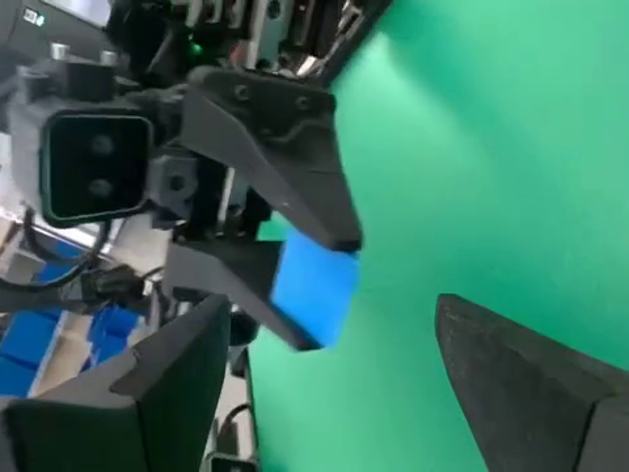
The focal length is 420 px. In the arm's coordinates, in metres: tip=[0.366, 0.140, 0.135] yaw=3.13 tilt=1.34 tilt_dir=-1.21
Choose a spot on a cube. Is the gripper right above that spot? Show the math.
Cube: at (312, 291)
Going straight down, the gripper lands at: (605, 423)
Gap right in the image ≈ -0.009 m
Gap up in the image ≈ 0.013 m
Image right, in the arm's axes = (cos(yaw), sin(yaw)) = (cos(3.13), sin(3.13)) = (-1.000, 0.012)
Image up, in the arm's axes = (-sin(yaw), cos(yaw)) = (-0.012, -1.000)
Move = gap right × image right + gap up × image up = -0.009 × (-1.000, 0.012) + 0.013 × (-0.012, -1.000) = (0.009, -0.013) m
Goal = tip + move = (0.366, 0.140) + (0.009, -0.013) = (0.375, 0.127) m
Length of the move = √(0.009² + (-0.013)²) = 0.016 m
Lined up (within 0.02 m)? 0.016 < 0.02, so yes
